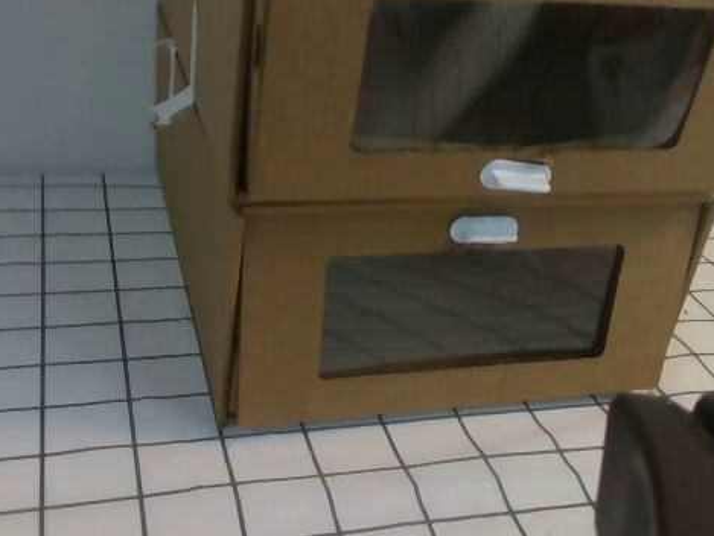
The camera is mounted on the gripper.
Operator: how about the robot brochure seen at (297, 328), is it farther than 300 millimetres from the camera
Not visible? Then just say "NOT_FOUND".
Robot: NOT_FOUND
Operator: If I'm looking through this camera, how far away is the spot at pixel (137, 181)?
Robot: 754 millimetres
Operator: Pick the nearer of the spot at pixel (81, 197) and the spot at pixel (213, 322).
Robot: the spot at pixel (213, 322)
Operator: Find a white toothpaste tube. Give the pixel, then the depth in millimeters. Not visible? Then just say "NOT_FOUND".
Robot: NOT_FOUND
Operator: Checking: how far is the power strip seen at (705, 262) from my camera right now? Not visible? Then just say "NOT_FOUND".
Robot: NOT_FOUND
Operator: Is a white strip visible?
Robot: yes
